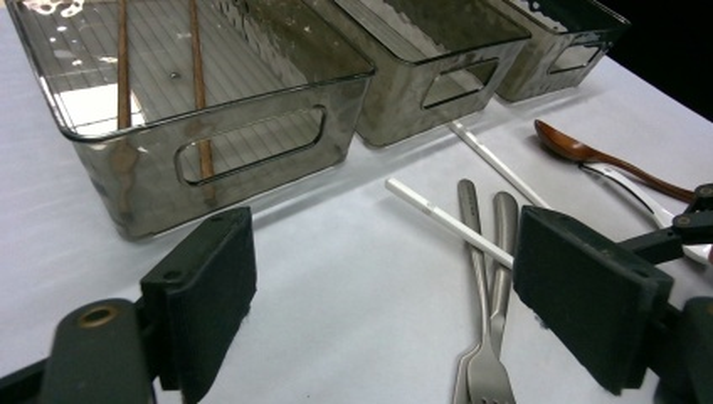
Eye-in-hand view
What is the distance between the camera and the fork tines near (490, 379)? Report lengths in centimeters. 18.8
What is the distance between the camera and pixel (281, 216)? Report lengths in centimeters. 22.6
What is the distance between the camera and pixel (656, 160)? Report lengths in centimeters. 37.7
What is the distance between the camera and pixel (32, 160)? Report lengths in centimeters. 20.9
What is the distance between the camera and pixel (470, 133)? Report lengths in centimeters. 31.6
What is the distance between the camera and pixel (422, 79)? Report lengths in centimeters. 24.3
